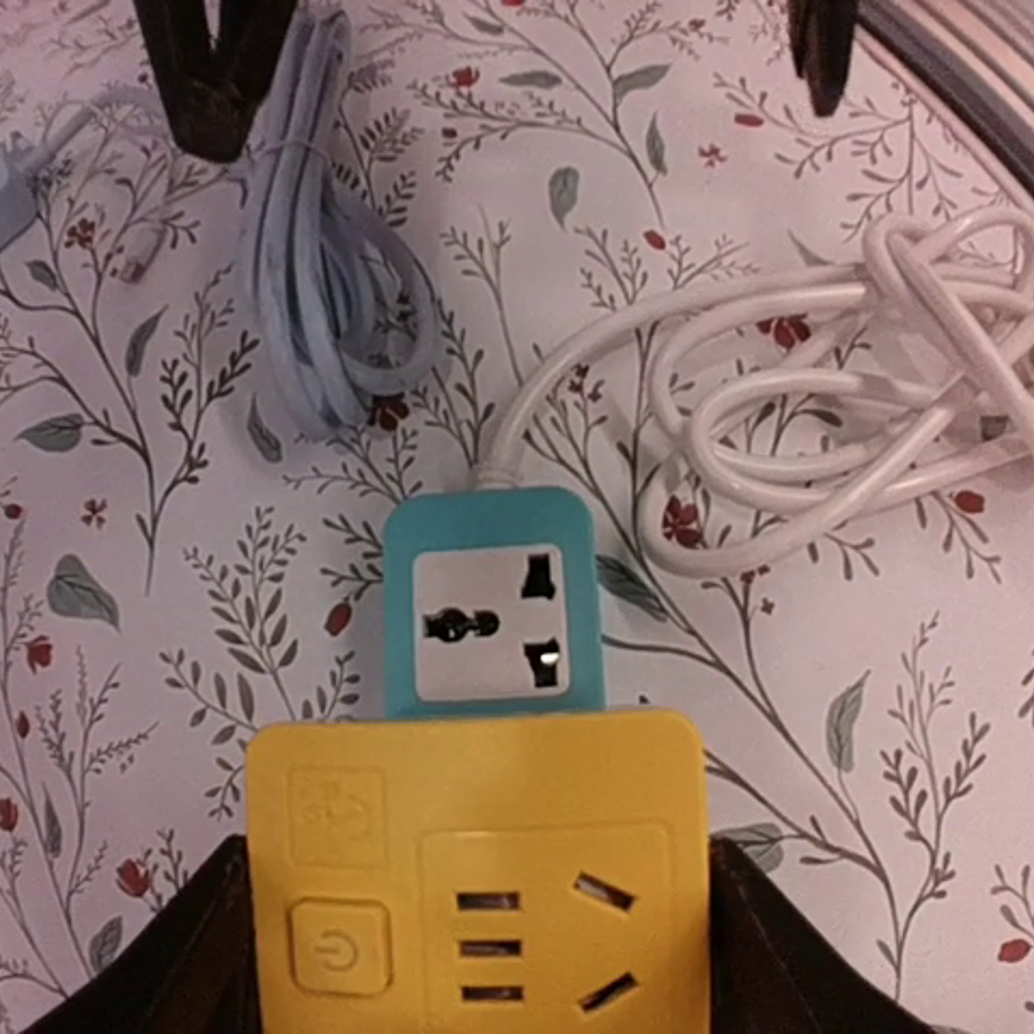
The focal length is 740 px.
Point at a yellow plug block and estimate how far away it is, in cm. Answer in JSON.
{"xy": [466, 877], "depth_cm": 8.1}
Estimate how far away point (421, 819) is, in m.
0.084
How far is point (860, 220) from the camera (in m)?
0.213
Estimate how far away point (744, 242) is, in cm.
21.5
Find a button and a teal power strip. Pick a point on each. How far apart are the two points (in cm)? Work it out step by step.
Button: at (341, 938), depth ≈ 7.9 cm
Teal power strip: at (494, 608), depth ≈ 15.5 cm
Offset across the image ≈ 3.8 cm
Depth offset = 15.5 - 7.9 = 7.6 cm
Distance = sqrt(offset across the image^2 + depth offset^2) = sqrt(3.8^2 + 7.6^2) = 8.5 cm
